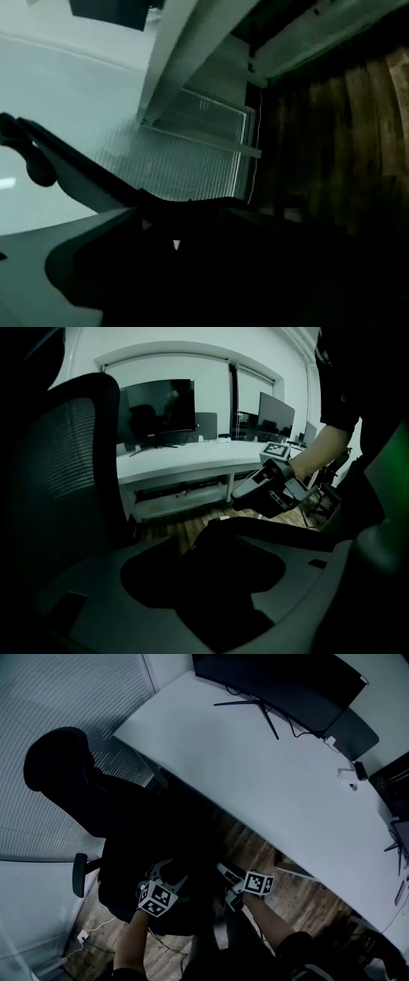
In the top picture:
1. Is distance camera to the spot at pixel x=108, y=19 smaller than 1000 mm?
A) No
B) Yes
B
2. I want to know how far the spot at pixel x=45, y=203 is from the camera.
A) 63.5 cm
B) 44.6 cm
A
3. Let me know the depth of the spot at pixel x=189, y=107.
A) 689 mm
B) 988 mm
B
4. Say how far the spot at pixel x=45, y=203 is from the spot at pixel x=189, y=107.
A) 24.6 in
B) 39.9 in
B
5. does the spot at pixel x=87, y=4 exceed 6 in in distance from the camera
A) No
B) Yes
B
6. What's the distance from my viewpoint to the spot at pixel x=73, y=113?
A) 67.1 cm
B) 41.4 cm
A
